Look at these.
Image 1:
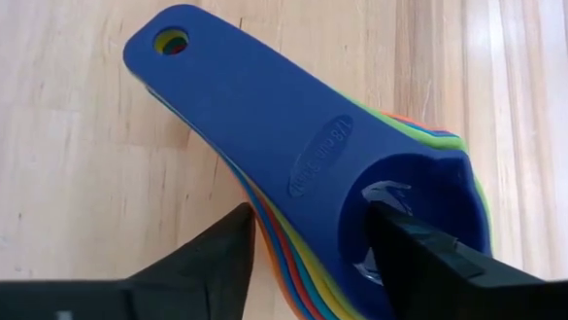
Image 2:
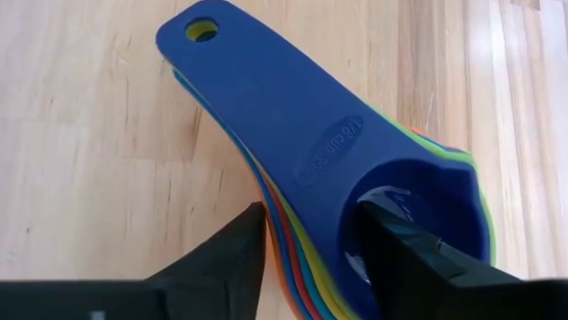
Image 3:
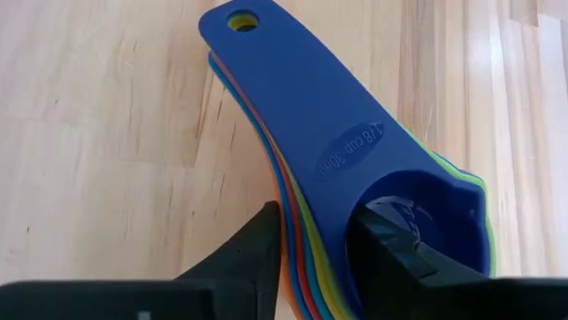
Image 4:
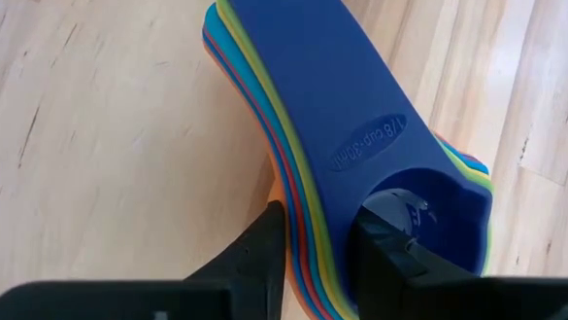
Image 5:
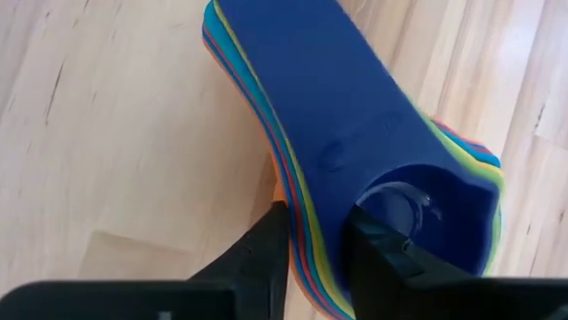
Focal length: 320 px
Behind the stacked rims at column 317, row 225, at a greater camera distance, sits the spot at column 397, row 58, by 0.081 m.
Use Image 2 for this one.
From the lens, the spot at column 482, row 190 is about 0.183 m away.
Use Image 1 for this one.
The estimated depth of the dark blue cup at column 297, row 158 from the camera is 0.079 m.
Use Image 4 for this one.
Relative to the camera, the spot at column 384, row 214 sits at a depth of 0.105 m.
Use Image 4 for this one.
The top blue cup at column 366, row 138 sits 0.087 m from the camera.
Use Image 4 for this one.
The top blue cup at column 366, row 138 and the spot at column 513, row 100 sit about 0.169 m from each other.
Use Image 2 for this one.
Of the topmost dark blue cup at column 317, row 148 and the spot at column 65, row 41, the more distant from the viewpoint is the spot at column 65, row 41.
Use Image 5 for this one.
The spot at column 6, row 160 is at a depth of 0.126 m.
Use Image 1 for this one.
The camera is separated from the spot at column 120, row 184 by 0.137 m.
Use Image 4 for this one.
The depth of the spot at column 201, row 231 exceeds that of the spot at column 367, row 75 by 0.056 m.
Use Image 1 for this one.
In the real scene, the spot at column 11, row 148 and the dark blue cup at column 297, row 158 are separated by 0.126 m, point to point.
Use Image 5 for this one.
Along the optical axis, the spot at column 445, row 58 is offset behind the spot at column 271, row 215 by 0.087 m.
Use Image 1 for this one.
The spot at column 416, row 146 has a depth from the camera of 0.086 m.
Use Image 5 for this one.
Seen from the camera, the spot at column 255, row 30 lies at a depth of 0.090 m.
